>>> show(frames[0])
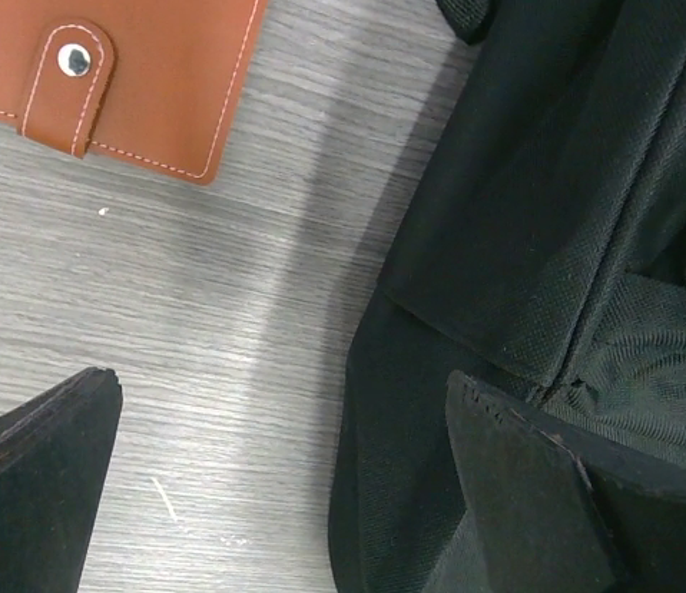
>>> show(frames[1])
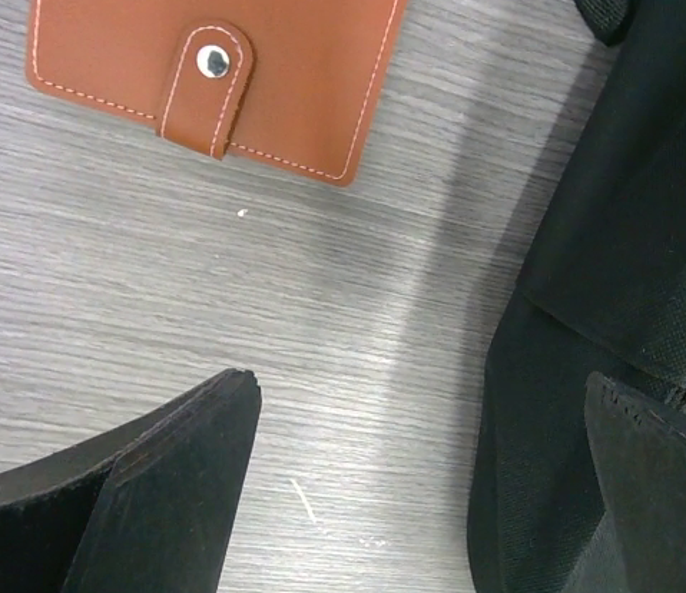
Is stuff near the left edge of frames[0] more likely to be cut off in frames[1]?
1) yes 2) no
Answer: 2)
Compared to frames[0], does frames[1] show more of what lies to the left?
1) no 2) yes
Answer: 2)
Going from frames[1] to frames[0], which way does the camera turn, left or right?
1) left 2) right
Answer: 2)
